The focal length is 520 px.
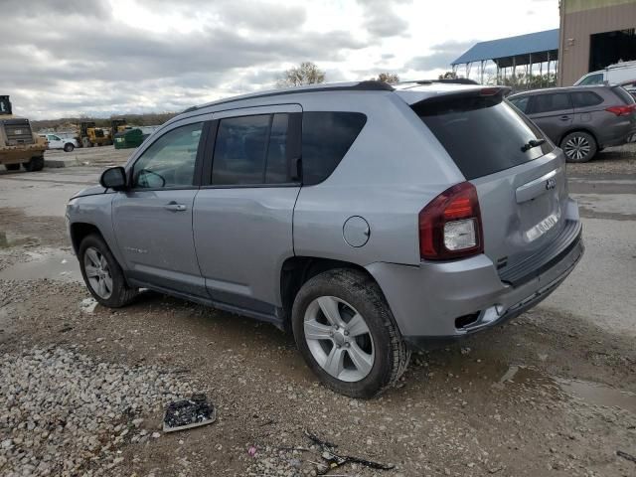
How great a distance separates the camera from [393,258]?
8.91 feet

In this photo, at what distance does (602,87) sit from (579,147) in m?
1.34

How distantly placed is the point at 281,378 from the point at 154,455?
38.6 inches

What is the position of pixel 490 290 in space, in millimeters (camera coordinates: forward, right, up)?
(2697, 900, -272)

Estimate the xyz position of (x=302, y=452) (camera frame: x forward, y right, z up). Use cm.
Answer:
(272, -8, -113)

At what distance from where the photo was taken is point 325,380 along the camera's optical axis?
3281 mm

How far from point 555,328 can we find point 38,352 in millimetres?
4068

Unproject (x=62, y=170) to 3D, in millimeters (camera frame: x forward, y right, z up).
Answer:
(24219, -11995, 3191)

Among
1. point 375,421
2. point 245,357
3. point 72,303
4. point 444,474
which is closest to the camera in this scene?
point 444,474

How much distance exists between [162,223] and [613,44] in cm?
3371

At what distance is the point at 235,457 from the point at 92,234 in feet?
10.4

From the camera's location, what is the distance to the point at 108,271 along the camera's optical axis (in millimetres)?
4965

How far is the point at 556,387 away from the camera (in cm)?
314

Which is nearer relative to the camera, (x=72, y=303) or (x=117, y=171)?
(x=117, y=171)

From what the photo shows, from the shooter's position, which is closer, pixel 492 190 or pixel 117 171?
pixel 492 190

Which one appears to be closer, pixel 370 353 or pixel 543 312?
pixel 370 353

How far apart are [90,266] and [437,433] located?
3867mm

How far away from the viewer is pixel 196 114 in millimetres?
4020

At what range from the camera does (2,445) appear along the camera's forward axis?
2.96 meters

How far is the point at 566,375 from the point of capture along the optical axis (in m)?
3.26

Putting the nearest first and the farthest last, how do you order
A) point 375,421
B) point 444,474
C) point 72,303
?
1. point 444,474
2. point 375,421
3. point 72,303

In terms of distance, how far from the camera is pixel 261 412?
10.2 feet

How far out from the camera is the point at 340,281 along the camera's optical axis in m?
2.97
